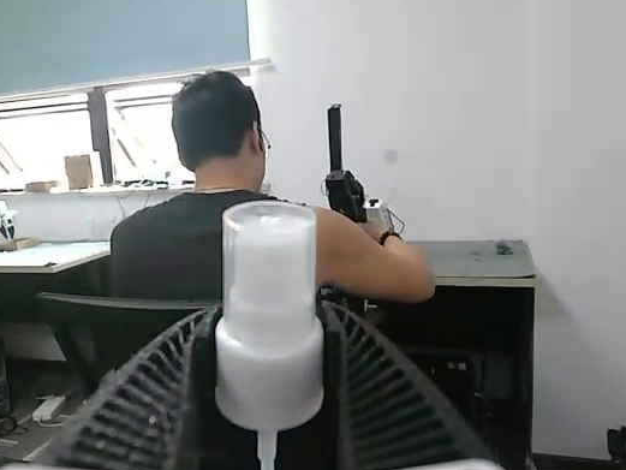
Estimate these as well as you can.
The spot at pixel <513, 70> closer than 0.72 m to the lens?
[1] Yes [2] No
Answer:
2
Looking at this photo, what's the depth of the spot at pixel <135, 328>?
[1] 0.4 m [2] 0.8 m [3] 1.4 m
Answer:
2
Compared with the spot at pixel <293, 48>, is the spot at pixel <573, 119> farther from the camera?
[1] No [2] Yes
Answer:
1
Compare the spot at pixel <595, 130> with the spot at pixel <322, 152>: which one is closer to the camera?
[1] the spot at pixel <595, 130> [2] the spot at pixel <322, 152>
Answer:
1
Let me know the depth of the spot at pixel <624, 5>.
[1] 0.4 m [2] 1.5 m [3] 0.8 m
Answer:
2
